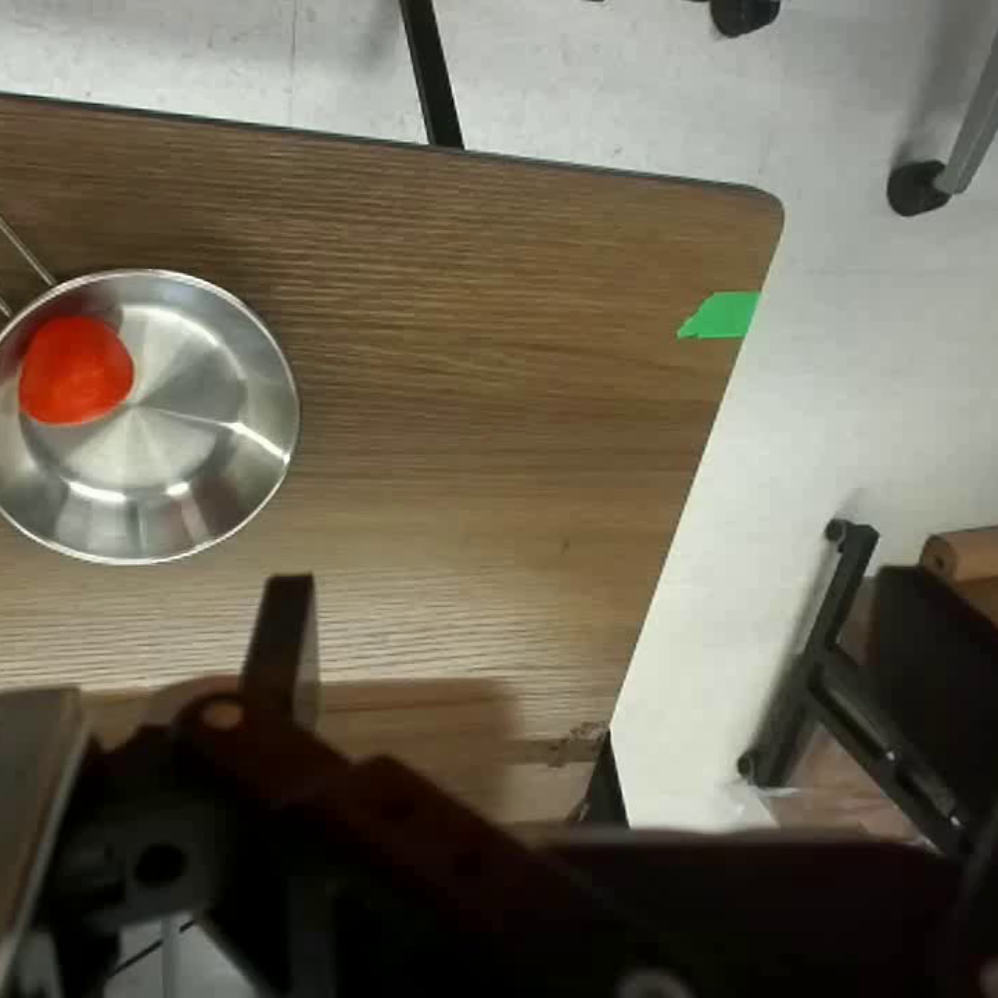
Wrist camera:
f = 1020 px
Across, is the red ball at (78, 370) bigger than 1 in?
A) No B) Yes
B)

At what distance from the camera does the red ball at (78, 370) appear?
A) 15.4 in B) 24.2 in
A)

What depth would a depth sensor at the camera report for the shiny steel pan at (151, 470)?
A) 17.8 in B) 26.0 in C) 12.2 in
A)

